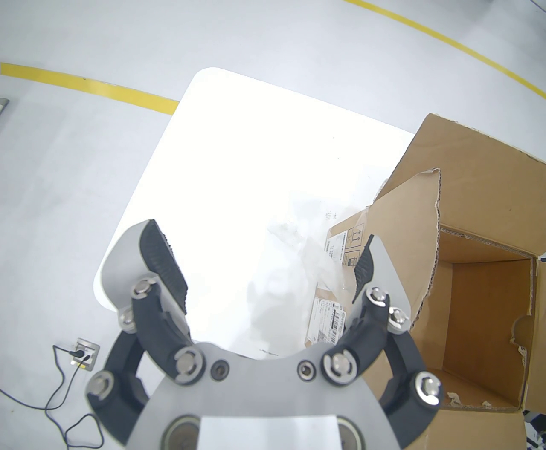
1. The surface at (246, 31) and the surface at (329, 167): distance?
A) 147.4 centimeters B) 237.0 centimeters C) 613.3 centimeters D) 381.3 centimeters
A
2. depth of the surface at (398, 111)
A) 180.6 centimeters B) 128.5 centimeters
B
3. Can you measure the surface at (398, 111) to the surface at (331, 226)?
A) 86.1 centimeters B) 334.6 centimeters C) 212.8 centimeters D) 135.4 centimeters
D
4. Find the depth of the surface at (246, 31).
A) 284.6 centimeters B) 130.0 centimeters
B
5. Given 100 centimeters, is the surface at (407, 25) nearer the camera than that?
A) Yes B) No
B
